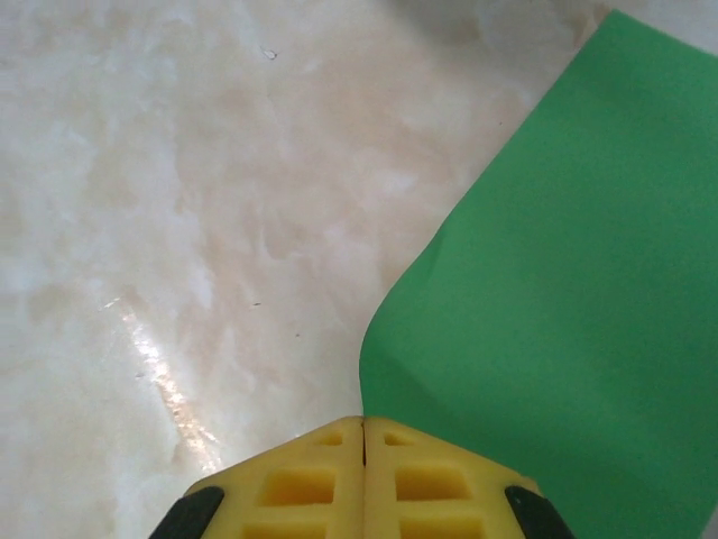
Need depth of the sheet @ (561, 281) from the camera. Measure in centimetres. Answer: About 13.3 cm.
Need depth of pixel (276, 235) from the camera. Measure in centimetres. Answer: About 14.5 cm.
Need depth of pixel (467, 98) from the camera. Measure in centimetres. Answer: About 15.2 cm.
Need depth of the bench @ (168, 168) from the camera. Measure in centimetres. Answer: About 15.4 cm.
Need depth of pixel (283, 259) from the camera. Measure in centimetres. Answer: About 14.2 cm.
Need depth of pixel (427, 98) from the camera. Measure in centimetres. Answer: About 15.3 cm.
